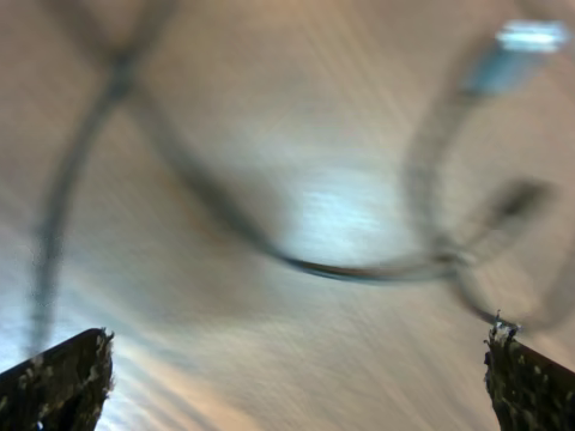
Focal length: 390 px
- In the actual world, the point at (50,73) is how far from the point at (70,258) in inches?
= 3
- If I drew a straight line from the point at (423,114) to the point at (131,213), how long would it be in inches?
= 6
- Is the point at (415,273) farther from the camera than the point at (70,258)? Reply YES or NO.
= YES
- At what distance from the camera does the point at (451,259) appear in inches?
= 8
